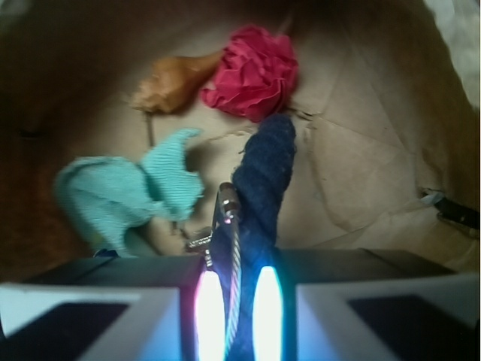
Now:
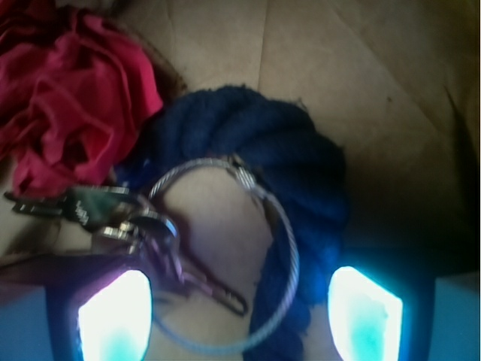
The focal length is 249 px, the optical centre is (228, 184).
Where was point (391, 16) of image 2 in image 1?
[397, 91]
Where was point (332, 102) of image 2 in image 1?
[357, 123]
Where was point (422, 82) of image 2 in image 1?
[403, 125]
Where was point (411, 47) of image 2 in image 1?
[403, 107]
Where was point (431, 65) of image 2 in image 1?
[410, 118]
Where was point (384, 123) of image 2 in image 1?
[379, 139]
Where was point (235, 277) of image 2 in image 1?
[288, 191]
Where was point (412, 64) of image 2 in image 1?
[401, 116]
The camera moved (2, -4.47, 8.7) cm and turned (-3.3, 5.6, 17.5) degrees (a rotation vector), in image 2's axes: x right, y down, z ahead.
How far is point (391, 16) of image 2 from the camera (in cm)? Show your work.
In image 1: (397, 91)
Lens distortion: too large to triangulate
Depth ≈ 6.9 cm
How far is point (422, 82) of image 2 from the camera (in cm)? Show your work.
In image 1: (403, 125)
Lens distortion: too large to triangulate
Depth ≈ 7.1 cm
